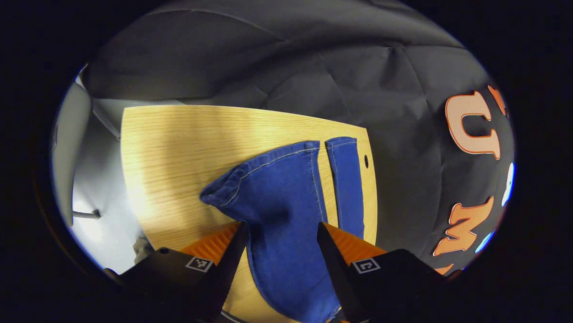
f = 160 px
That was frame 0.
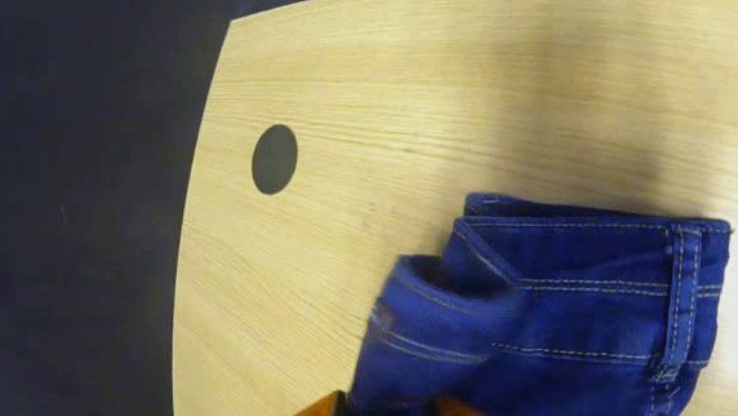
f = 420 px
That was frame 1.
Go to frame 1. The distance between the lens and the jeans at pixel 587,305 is fourteen centimetres.
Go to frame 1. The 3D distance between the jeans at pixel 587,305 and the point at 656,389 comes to five centimetres.
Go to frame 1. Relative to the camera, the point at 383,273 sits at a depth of twenty-two centimetres.
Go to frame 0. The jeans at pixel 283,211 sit nineteen centimetres from the camera.
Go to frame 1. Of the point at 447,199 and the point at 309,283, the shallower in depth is the point at 447,199.
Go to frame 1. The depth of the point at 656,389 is twelve centimetres.
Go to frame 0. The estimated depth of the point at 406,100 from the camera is forty-eight centimetres.
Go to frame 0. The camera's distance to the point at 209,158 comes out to fourteen centimetres.
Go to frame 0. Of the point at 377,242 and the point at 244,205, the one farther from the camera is the point at 377,242.
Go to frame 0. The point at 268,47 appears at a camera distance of thirty-eight centimetres.
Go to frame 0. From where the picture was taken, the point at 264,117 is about twenty centimetres away.
